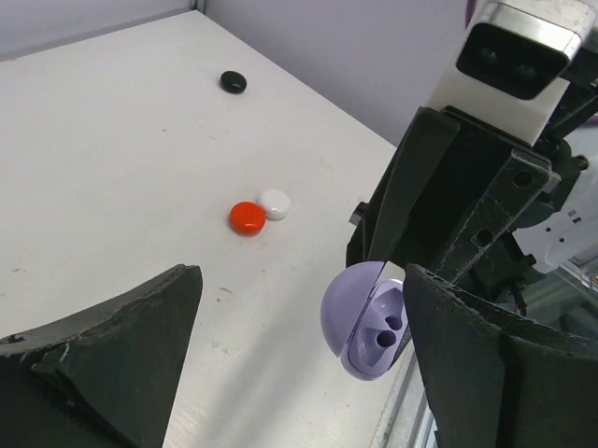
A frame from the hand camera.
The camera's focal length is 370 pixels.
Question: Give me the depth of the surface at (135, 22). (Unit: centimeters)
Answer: The distance from the camera to the surface at (135, 22) is 70.4 centimeters.

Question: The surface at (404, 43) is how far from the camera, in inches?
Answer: The surface at (404, 43) appears at a camera distance of 26.6 inches.

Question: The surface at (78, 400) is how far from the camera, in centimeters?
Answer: The surface at (78, 400) sits 7.1 centimeters from the camera.

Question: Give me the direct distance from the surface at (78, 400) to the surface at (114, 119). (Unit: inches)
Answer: The surface at (78, 400) and the surface at (114, 119) are 21.7 inches apart.

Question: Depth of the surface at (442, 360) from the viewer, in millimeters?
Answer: From the viewpoint of this photo, the surface at (442, 360) is 106 millimeters away.

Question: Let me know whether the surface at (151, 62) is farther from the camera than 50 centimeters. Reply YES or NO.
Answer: YES

